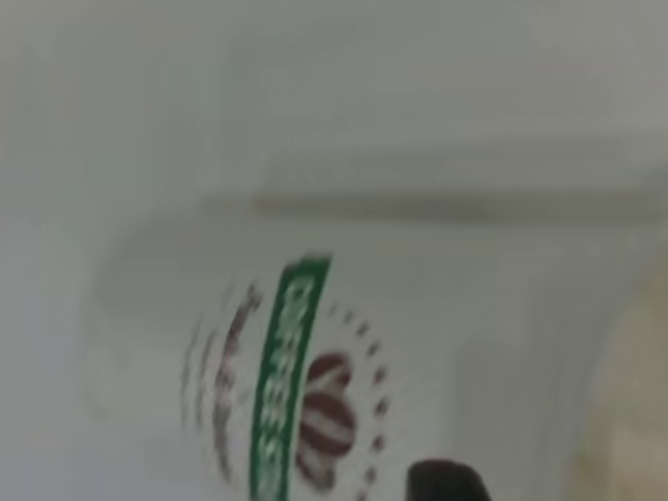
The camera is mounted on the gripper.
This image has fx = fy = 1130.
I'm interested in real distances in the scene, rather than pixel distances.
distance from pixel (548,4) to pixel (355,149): 5.8 centimeters
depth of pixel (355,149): 28.4 centimeters
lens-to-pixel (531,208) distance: 26.7 centimeters
